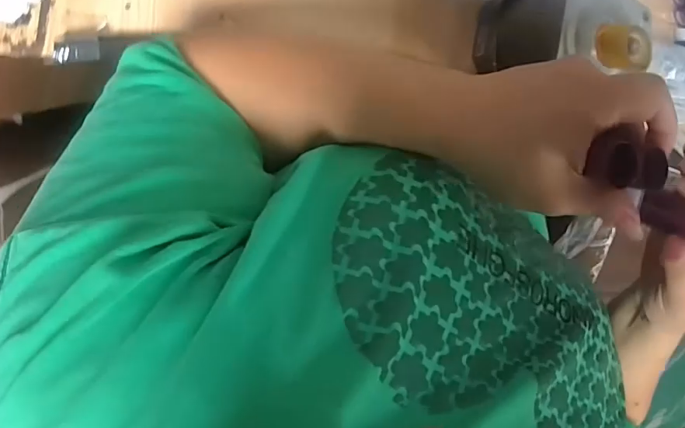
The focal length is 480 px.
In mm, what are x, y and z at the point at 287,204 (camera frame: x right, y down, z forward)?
(-23, -4, 202)

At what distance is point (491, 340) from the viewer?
0.716 ft

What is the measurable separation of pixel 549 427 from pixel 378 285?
0.12 metres

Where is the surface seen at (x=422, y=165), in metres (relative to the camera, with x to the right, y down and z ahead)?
(0.042, -0.024, 0.245)

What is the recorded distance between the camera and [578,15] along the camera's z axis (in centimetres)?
28.3

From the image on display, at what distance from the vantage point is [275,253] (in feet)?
0.61

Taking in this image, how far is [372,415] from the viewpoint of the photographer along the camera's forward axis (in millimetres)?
171

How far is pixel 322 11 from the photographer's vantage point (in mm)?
403

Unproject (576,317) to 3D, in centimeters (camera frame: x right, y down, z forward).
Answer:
(14.3, 6.0, 25.4)

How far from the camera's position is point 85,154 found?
0.660 feet

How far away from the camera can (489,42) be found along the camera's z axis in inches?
15.75

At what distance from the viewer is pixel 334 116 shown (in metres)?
0.25

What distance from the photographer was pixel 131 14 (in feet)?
1.22
